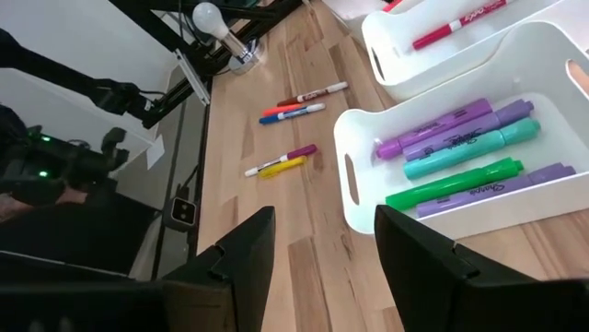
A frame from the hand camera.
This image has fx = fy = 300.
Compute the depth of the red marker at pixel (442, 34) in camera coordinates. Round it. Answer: roughly 37 centimetres
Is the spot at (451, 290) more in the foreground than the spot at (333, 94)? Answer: yes
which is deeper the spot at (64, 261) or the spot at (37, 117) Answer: the spot at (37, 117)
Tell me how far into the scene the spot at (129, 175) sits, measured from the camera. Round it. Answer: roughly 293 centimetres
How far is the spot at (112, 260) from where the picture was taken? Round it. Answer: roughly 199 centimetres
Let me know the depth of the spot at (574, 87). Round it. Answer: roughly 22 centimetres
